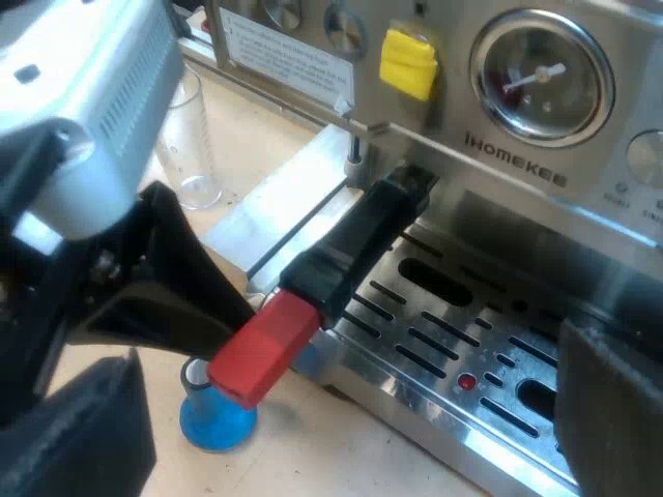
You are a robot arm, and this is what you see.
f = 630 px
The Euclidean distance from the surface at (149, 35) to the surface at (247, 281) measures 12 inches.
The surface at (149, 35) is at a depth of 6 inches.
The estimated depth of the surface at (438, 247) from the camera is 18 inches.
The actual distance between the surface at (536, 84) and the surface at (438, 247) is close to 10 inches.
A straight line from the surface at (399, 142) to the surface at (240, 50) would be 3 inches long.
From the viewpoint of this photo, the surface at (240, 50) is 11 inches away.
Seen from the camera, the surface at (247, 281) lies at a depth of 18 inches.
